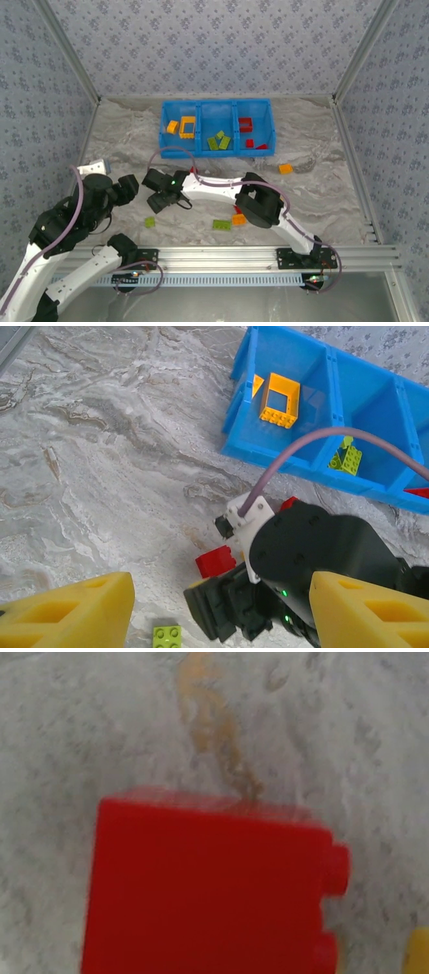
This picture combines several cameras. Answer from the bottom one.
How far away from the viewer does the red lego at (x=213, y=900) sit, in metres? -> 0.083
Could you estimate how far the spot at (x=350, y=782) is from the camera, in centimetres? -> 11.2
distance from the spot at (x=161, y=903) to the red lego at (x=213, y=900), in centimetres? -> 0.9
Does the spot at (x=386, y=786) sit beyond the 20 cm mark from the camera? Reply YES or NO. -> NO.
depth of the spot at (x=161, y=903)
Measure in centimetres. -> 8.4
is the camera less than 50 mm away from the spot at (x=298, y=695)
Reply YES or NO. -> NO.
